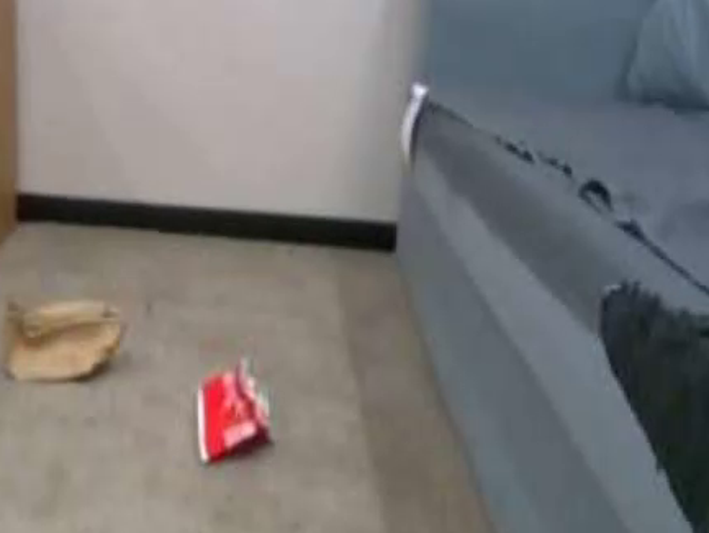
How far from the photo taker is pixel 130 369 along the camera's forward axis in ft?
3.718

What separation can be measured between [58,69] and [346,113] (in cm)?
61.3

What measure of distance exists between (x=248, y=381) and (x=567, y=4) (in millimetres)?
838

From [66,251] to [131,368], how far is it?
46.9 cm

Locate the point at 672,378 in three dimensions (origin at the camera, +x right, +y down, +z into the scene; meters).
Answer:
(0.041, 0.011, 0.115)

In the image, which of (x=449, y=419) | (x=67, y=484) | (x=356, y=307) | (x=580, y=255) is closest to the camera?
(x=580, y=255)

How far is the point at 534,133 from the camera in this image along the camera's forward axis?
3.244ft

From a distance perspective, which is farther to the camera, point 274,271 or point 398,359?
point 274,271

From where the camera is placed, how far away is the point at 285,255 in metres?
1.645

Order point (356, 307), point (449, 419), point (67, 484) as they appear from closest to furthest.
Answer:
point (67, 484), point (449, 419), point (356, 307)

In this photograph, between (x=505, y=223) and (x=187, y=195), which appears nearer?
(x=505, y=223)

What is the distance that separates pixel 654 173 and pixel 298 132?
3.217 ft

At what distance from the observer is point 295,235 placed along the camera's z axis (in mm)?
1726

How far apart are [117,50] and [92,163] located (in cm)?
18.8

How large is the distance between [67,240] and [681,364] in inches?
62.42

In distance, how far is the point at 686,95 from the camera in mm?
1374

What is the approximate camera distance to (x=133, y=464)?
92.2 centimetres

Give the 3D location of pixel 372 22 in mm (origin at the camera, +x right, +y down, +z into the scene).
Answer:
(26, -371, 1664)

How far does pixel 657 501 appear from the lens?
0.518m

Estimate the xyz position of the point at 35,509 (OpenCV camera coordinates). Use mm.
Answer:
(-349, 200, 816)

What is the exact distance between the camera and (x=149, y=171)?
1.666m

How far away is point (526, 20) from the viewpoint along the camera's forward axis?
1526 mm

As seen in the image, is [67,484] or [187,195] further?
[187,195]
